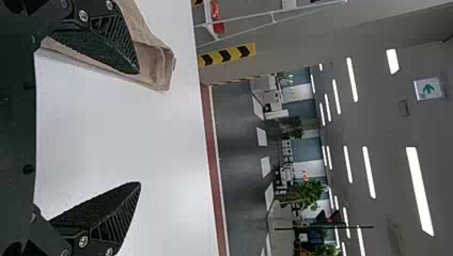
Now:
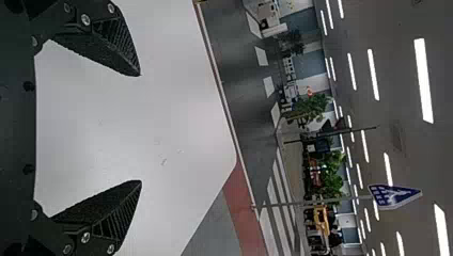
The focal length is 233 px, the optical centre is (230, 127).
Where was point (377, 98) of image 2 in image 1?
[373, 196]
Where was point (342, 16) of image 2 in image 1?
[339, 112]
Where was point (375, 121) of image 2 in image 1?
[372, 220]
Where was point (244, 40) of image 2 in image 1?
[246, 119]
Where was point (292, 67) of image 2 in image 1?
[290, 150]
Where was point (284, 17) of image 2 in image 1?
[286, 104]
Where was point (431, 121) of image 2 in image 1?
[431, 233]
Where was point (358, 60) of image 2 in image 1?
[354, 154]
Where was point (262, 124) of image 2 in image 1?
[254, 204]
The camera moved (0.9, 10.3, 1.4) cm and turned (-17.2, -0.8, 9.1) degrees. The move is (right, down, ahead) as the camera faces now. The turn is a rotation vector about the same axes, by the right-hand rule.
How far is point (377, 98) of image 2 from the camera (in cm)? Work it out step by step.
Match in image 1: (373, 196)
Lens distortion: small
Without the rotation = (373, 196) rotated by (17.2, 0.8, -9.1) degrees = (377, 102)
Parallax in y = 102 - 98 = 4 px, too small to triangulate
Depth ≈ 567.3 cm
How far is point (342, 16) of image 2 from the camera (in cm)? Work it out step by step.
Match in image 1: (339, 112)
Lens distortion: small
Without the rotation = (339, 112) rotated by (17.2, 0.8, -9.1) degrees = (342, 18)
Parallax in y = 18 - 16 = 2 px, too small to triangulate
Depth ≈ 750.8 cm
